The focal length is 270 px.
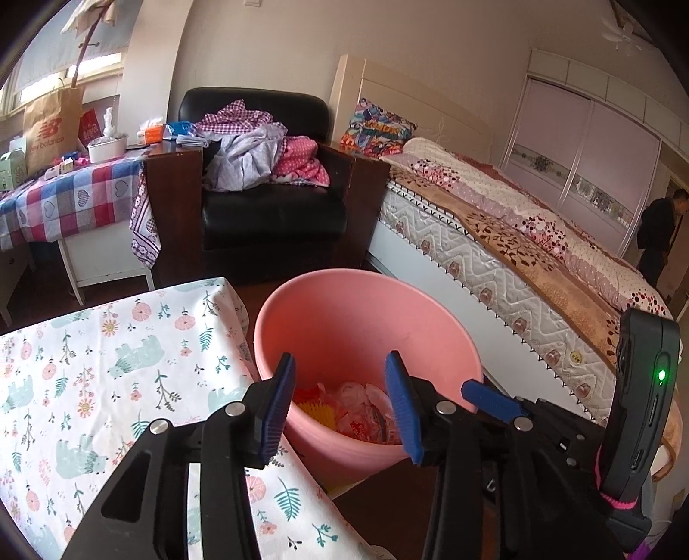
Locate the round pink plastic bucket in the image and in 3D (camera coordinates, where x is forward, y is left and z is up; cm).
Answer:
(366, 358), at (38.0, -3.4, -9.6)

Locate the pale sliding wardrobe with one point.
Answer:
(581, 142)

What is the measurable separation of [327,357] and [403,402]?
0.914ft

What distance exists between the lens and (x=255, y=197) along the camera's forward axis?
85.3 centimetres

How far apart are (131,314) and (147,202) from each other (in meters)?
0.607

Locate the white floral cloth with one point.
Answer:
(86, 366)

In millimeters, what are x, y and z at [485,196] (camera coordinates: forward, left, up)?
(958, -603, 405)

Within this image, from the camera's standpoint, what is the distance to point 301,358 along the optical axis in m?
0.319

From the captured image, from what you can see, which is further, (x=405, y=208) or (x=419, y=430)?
(x=405, y=208)

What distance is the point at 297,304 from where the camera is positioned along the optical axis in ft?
0.923

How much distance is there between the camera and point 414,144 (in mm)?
1276

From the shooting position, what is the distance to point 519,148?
2.196 metres

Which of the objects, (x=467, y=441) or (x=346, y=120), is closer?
(x=467, y=441)

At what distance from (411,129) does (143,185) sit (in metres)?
1.413

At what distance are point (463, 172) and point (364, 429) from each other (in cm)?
120.5

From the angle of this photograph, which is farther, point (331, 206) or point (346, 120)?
point (346, 120)

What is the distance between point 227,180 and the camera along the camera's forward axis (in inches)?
31.62

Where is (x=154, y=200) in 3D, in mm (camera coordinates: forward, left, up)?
(623, 572, 277)

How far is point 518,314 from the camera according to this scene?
2.239 ft

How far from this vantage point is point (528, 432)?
0.203ft
